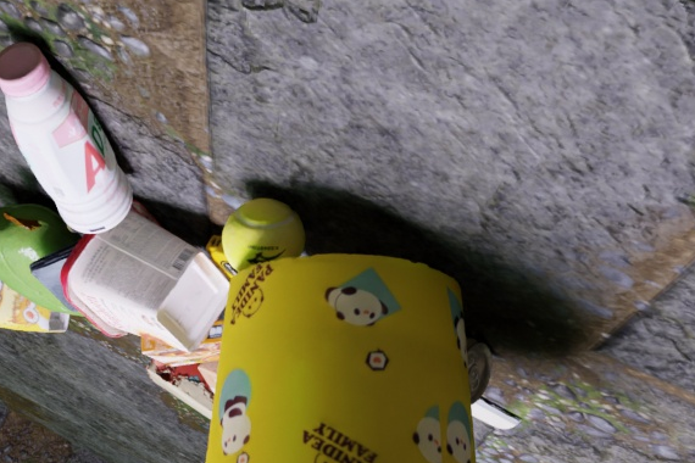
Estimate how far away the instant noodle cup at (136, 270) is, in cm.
104.5
